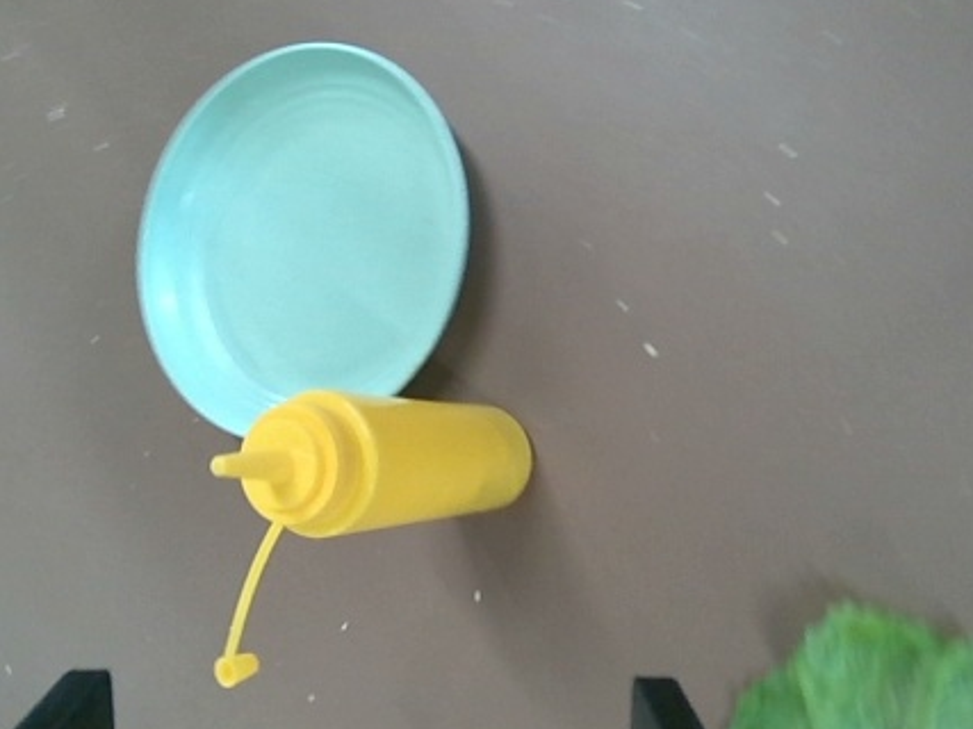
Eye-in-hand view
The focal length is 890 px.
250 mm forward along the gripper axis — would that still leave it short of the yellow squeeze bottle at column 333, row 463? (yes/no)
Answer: no
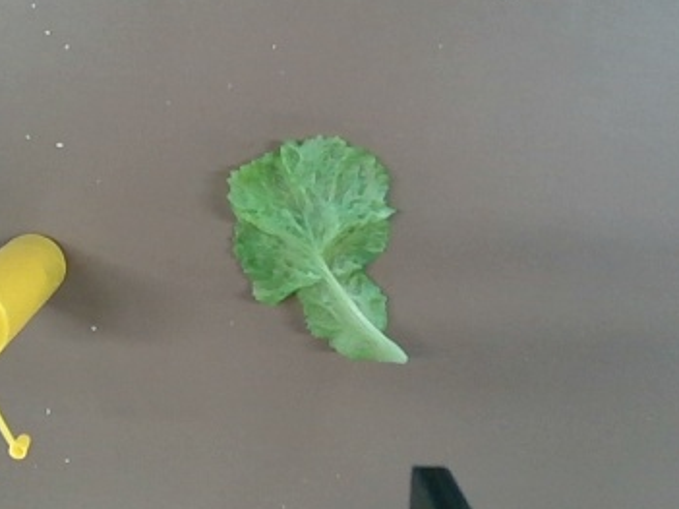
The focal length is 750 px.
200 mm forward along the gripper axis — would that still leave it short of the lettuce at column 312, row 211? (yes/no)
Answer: yes
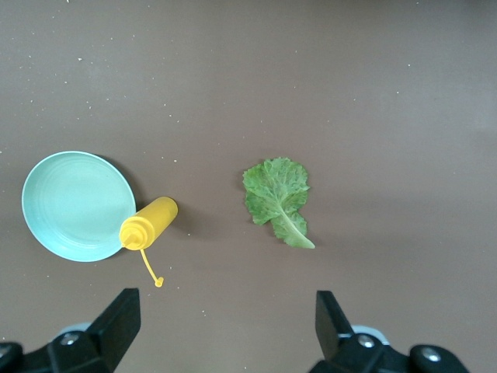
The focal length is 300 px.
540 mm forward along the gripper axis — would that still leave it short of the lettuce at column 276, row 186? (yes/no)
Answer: no
